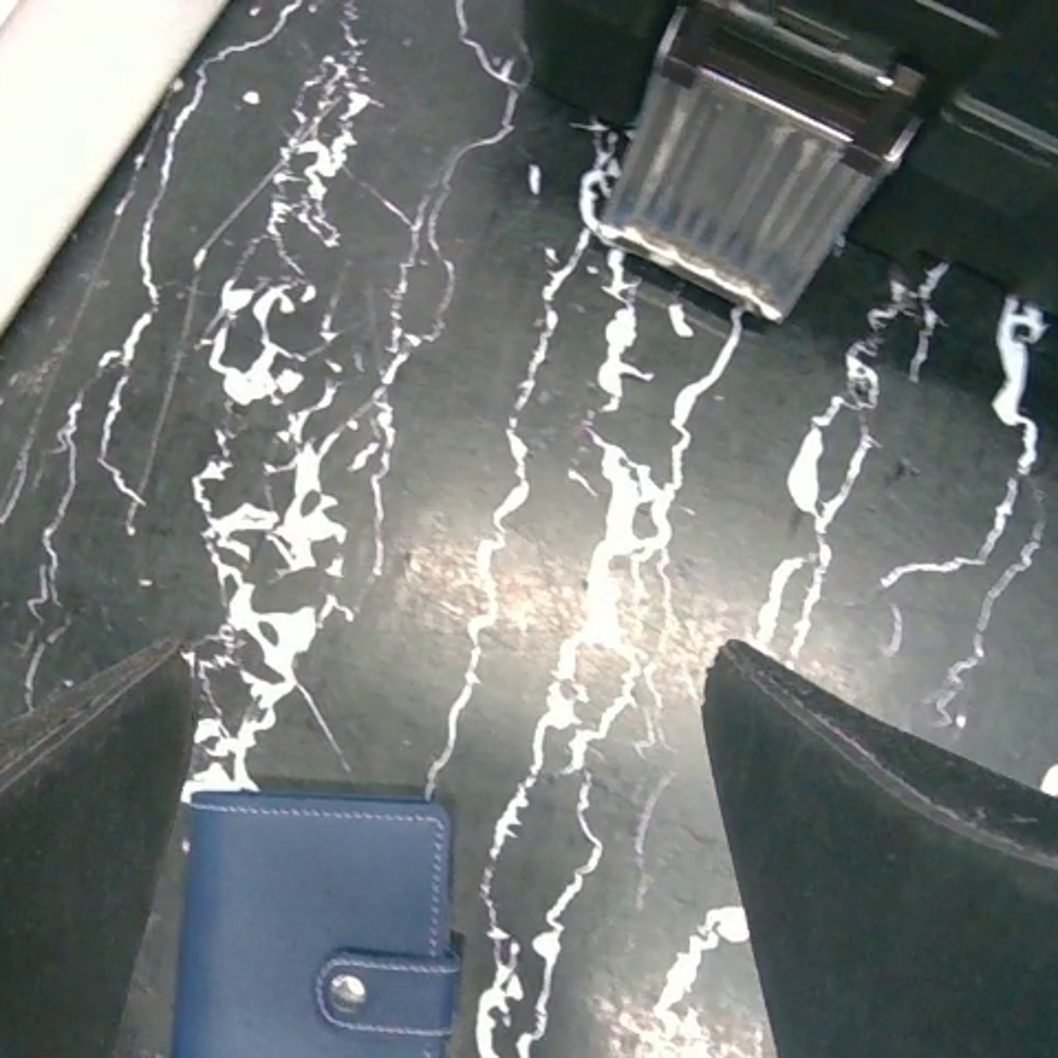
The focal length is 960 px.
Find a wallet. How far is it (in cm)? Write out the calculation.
Location: (316, 953)
Edges: (181, 925), (448, 925)
Span in the image = 448 - 181 = 267 px
Physical span ≈ 7.7 cm
Distance from the camera = focal length * physical span / span in the image = 960 * 7.7 / 267 = 27.7 cm
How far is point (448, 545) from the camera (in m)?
0.304
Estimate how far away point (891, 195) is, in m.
0.280
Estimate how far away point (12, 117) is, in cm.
26.2
